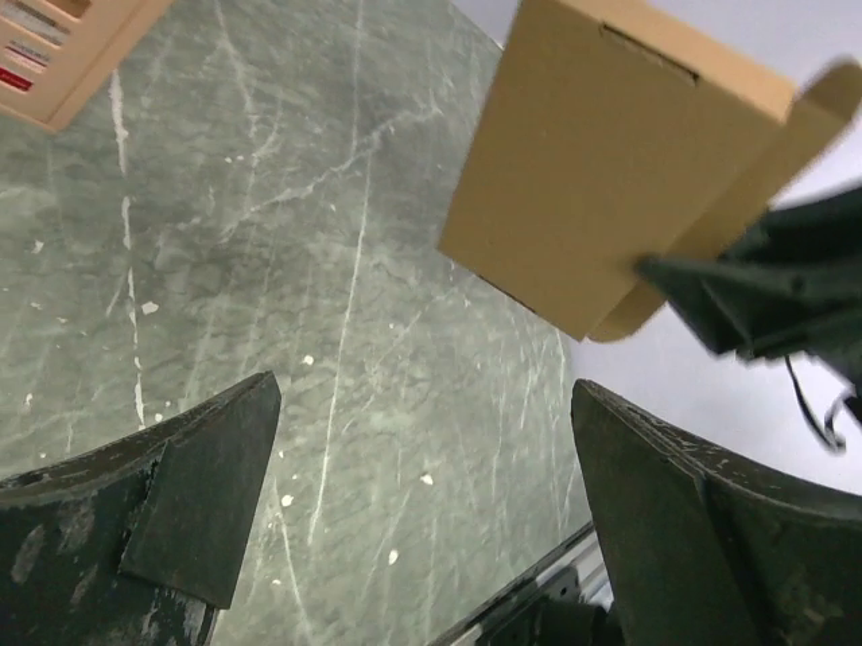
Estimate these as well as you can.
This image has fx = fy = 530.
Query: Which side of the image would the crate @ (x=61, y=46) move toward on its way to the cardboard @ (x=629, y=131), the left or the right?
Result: right
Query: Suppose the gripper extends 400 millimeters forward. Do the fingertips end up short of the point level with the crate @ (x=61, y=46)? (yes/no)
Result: no
